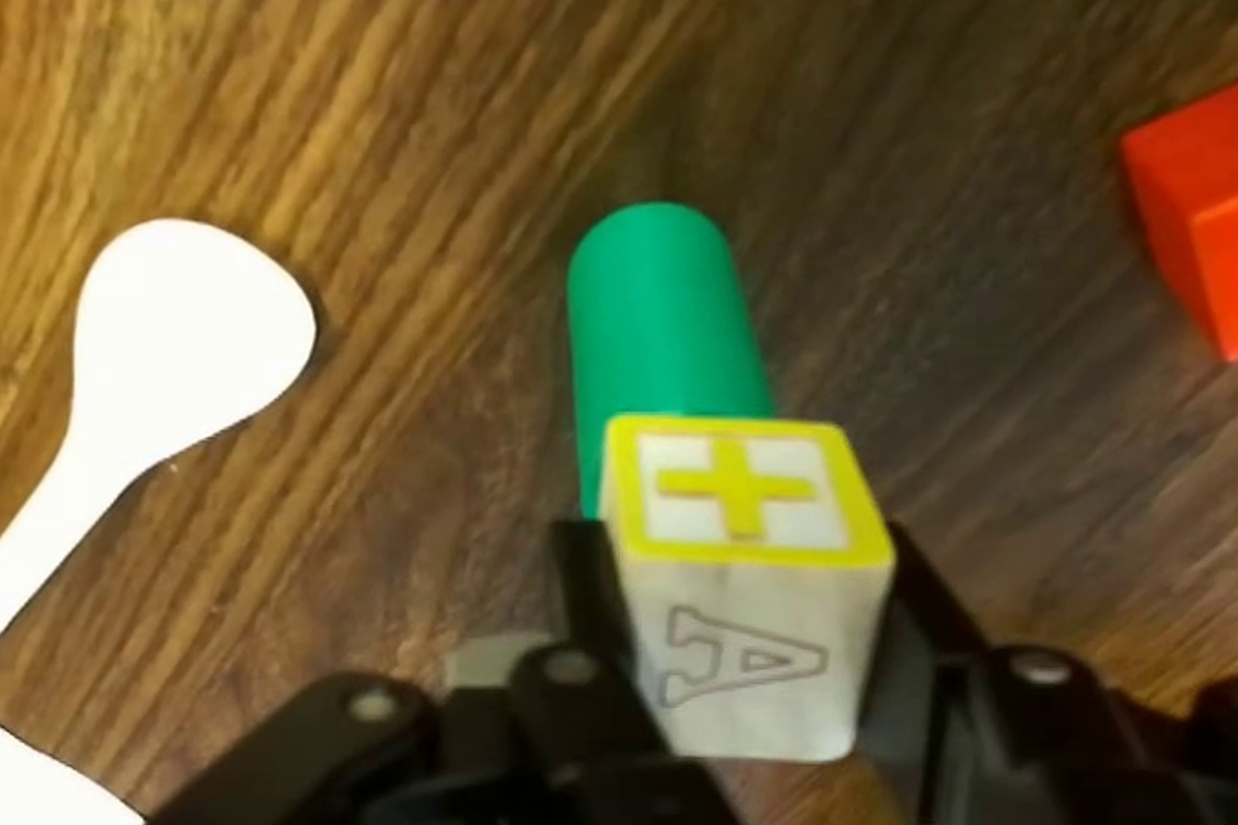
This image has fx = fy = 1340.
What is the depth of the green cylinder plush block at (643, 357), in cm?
20.7
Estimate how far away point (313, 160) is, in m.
0.216
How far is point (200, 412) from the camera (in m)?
0.237
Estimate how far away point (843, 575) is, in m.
0.146
